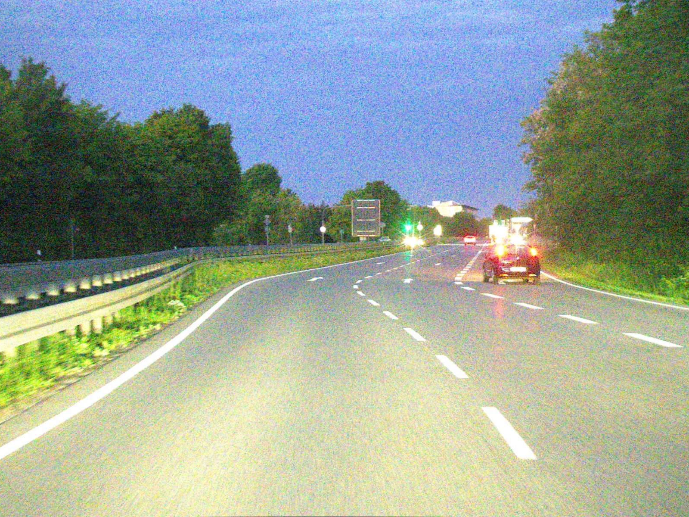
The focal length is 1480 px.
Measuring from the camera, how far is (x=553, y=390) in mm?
15674

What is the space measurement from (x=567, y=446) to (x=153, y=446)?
3175mm

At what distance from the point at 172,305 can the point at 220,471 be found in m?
20.3

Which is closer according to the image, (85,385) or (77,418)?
(77,418)

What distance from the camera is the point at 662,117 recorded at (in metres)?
40.9

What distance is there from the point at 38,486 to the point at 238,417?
12.4ft

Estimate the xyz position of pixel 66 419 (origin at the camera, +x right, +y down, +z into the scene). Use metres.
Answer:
(-2.31, 1.33, 12.21)

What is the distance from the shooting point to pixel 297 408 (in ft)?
44.4

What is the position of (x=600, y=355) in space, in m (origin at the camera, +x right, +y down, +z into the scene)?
(3.62, 1.36, 20.93)

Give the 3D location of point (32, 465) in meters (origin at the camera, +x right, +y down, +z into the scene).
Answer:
(-2.10, 1.38, 9.88)

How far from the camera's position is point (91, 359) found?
707 inches

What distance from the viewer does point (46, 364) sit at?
15627 millimetres

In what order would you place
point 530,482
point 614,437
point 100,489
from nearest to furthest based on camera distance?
point 100,489, point 530,482, point 614,437

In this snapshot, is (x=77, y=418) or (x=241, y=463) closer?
(x=241, y=463)

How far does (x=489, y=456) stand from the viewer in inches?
423

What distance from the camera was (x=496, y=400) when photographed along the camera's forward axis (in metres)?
14.5

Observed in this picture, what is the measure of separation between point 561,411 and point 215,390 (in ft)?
11.4

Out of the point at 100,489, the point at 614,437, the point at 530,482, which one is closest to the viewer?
the point at 100,489

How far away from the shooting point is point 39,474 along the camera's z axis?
31.1 ft

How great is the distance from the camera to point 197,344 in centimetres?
2105

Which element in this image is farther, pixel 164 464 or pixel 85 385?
pixel 85 385

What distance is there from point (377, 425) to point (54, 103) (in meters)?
65.4

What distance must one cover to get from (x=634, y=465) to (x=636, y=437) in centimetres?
151
